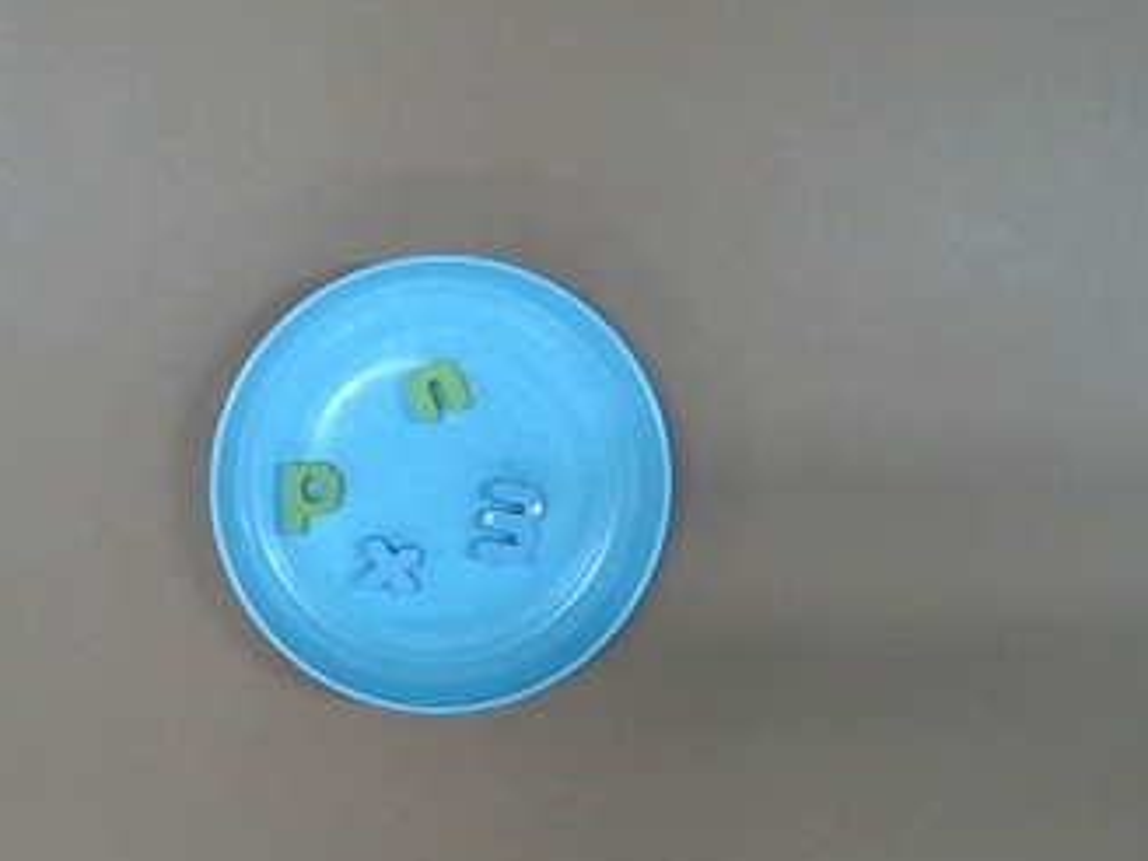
the blue plate physical width (millimetres)	199
sensor-to-blue plate distance (millimetres)	605
